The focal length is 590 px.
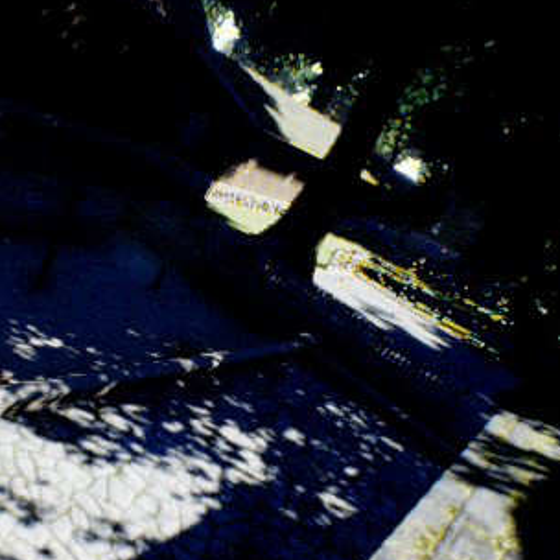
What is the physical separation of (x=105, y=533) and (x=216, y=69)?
91.0ft

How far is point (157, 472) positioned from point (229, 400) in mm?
3525

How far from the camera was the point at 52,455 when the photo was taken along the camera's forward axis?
720 centimetres

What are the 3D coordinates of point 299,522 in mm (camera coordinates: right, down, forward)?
(290, 3785, 9059)

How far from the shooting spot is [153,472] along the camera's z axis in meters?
8.12

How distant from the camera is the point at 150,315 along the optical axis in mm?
16105

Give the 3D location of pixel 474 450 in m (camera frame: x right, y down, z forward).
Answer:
(2.01, 1.84, 6.64)

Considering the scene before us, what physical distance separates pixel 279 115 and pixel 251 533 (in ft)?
97.8

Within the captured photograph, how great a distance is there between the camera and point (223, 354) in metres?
12.7

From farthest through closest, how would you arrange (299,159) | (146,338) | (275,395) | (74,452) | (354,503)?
1. (299,159)
2. (146,338)
3. (275,395)
4. (354,503)
5. (74,452)

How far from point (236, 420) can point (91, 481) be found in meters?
4.13

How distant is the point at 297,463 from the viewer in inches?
424

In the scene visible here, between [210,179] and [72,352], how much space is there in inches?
807

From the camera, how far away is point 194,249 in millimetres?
21103

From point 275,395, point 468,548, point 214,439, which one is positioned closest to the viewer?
point 468,548

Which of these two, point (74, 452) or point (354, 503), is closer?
point (74, 452)

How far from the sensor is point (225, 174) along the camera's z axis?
31.8m

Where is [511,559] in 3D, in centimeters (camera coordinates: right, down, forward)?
(161, 200, 440)

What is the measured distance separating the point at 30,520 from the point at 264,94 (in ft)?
107

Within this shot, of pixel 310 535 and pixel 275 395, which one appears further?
pixel 275 395

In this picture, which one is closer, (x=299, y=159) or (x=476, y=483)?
(x=476, y=483)

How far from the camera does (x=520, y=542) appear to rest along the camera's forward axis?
4.75 metres

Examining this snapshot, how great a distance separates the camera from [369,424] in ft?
47.6
